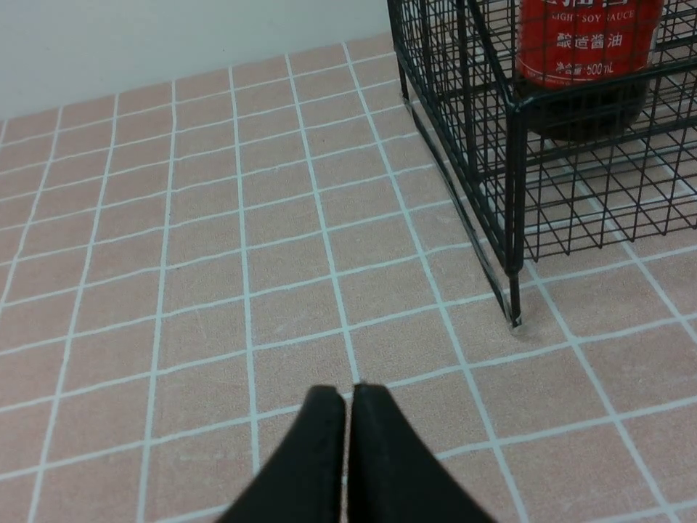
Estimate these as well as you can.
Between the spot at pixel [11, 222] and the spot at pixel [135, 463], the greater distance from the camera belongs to the spot at pixel [11, 222].
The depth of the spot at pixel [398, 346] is 313 millimetres.
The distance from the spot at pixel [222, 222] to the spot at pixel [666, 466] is 274 millimetres.
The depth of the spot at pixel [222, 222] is 409 millimetres.
